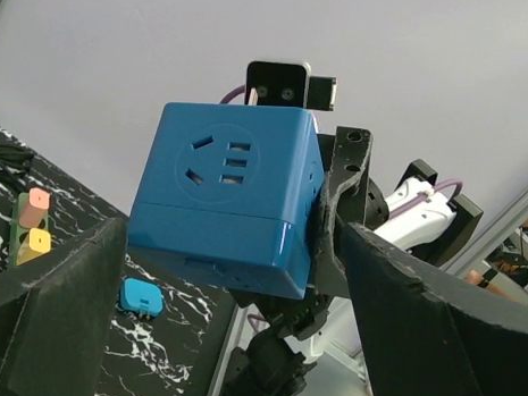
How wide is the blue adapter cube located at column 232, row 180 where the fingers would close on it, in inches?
2.4

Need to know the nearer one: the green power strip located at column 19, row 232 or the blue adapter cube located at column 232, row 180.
blue adapter cube

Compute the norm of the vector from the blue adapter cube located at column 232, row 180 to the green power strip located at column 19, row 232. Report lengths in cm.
58.6

